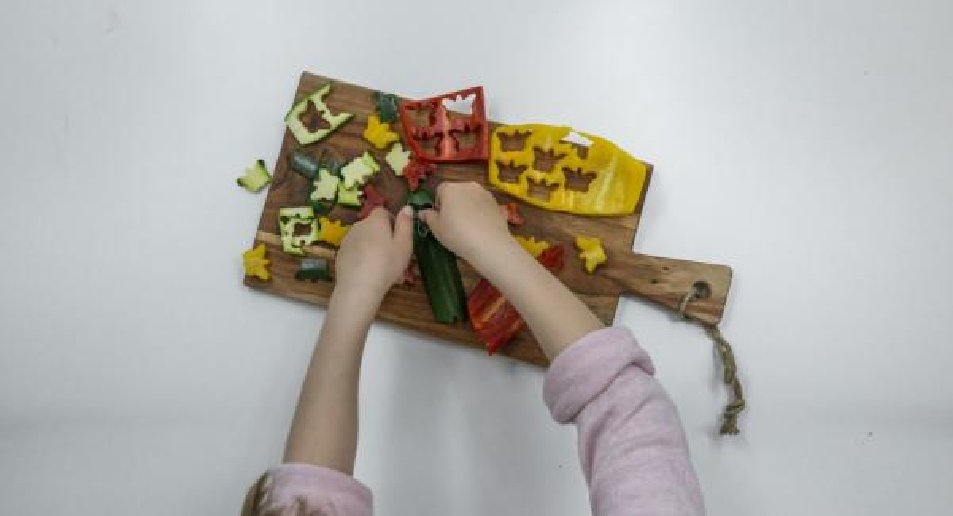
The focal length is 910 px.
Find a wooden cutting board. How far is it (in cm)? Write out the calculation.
Location: (536, 226)
Endpoints: (273, 188), (721, 302)
Apparent size = √((721 − 273)² + (302 − 188)²) = 462 px
Physical size ≈ 44.5 cm
Distance = focal length × physical size / apparent size = 910 × 44.5 / 462 = 87.7 cm
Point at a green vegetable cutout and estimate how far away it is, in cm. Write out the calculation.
Location: (321, 110)
Endpoints: (291, 130), (351, 113)
Apparent size = √((351 − 291)² + (130 − 113)²) = 62 px
Physical size ≈ 6.1 cm
Distance = focal length × physical size / apparent size = 910 × 6.1 / 62 = 89.5 cm
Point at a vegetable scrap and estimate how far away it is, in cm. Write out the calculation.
Location: (566, 170)
Endpoints: (490, 151), (644, 189)
Apparent size = √((644 − 490)² + (189 − 151)²) = 159 px
Physical size ≈ 15.3 cm
Distance = focal length × physical size / apparent size = 910 × 15.3 / 159 = 87.6 cm
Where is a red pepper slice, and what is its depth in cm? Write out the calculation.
Location: (501, 310)
Endpoints: (477, 334), (559, 246)
Apparent size = √((559 − 477)² + (334 − 246)²) = 120 px
Physical size ≈ 11.4 cm
Distance = focal length × physical size / apparent size = 910 × 11.4 / 120 = 86.5 cm
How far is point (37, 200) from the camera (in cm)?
91.6
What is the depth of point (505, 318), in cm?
86.7
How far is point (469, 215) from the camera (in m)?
0.84
